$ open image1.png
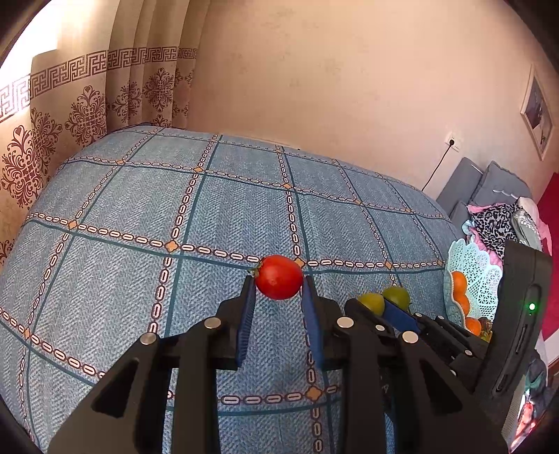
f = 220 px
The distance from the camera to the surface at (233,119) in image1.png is 935 mm.
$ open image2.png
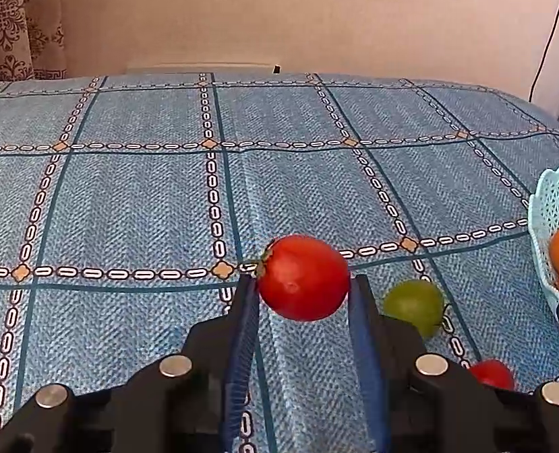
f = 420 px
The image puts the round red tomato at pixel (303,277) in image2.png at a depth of 115 mm.
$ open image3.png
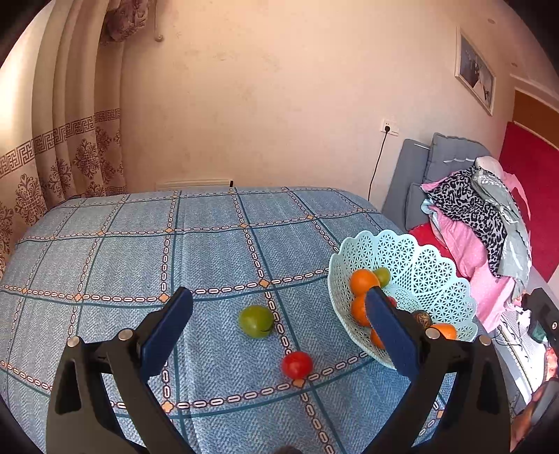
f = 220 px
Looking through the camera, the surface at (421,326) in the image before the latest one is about 209 mm away.
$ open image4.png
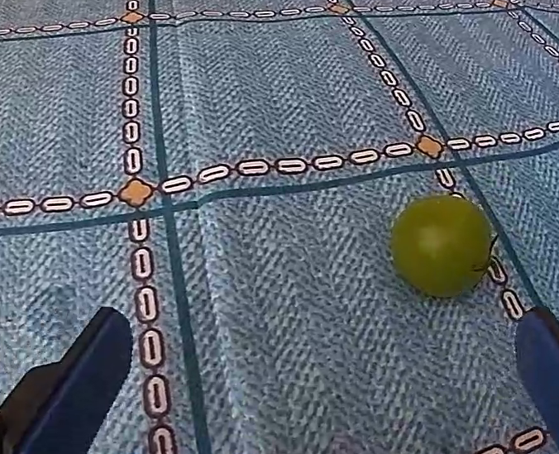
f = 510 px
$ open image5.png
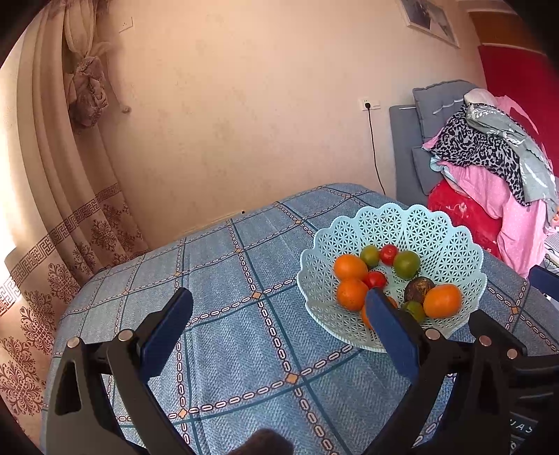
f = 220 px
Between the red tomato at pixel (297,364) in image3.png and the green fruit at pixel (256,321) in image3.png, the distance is 57 mm.
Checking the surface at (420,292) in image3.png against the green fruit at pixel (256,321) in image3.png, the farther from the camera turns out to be the surface at (420,292) in image3.png.
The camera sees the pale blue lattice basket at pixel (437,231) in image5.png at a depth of 229 mm.
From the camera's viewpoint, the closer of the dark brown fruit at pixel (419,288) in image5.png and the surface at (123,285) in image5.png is the dark brown fruit at pixel (419,288) in image5.png.
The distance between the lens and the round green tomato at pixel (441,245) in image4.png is 156 mm.
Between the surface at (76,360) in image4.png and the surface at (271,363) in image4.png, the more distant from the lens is the surface at (271,363) in image4.png.
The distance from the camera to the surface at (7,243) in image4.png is 169 mm.
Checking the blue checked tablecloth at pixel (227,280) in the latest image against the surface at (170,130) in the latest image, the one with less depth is the blue checked tablecloth at pixel (227,280) in the latest image.
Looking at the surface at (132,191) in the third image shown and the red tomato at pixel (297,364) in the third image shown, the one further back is the surface at (132,191) in the third image shown.
